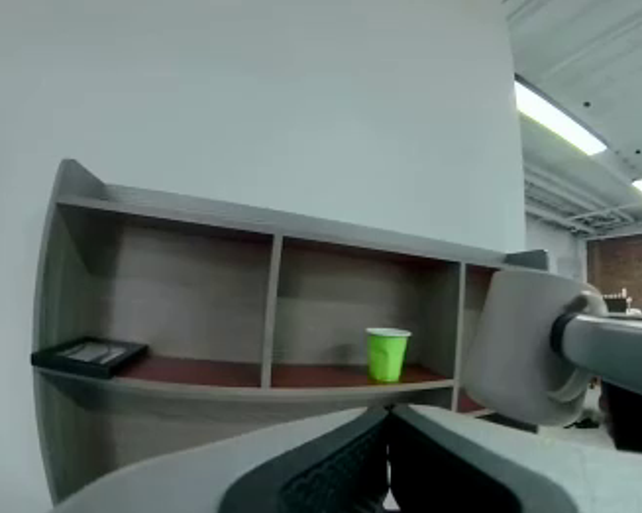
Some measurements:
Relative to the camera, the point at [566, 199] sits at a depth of 3.41 m.
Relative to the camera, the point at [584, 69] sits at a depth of 1.43 m.
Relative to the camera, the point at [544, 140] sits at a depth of 2.37 m.
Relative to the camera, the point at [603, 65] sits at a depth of 1.31 m.
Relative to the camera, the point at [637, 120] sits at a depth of 1.62 m.
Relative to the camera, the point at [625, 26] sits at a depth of 0.91 m.
